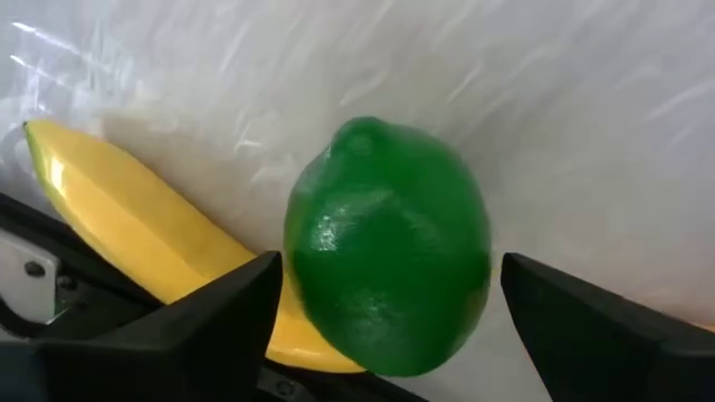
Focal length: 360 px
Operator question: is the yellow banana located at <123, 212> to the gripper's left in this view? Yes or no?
Yes.
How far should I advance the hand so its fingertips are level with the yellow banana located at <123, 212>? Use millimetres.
32 millimetres.
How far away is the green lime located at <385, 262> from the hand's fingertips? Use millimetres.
14 millimetres.
